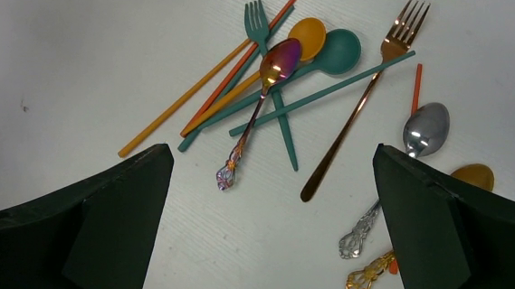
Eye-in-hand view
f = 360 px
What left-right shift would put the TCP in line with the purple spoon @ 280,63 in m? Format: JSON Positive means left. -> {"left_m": -0.008}
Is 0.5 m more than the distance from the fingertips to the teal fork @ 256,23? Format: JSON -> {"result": true}
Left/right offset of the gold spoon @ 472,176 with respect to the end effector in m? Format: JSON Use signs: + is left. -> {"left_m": -0.169}
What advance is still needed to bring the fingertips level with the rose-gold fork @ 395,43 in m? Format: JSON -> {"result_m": 0.175}
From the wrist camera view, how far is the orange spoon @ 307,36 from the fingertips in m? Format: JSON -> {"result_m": 0.211}
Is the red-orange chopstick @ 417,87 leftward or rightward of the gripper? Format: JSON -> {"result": "right"}
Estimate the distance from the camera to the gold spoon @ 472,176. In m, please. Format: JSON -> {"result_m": 0.296}
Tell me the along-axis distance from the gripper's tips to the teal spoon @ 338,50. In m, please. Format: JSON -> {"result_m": 0.169}
